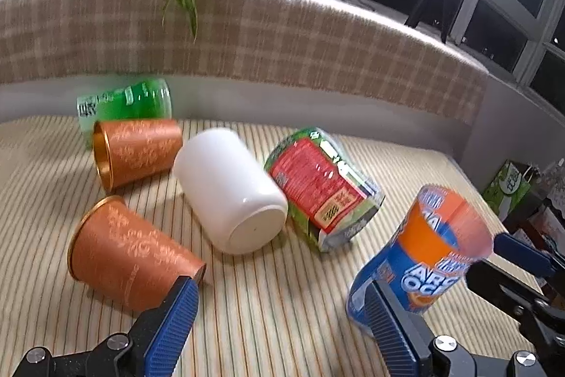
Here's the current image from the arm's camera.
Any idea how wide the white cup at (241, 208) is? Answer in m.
0.068

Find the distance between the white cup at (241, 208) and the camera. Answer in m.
0.218

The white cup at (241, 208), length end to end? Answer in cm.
11.3

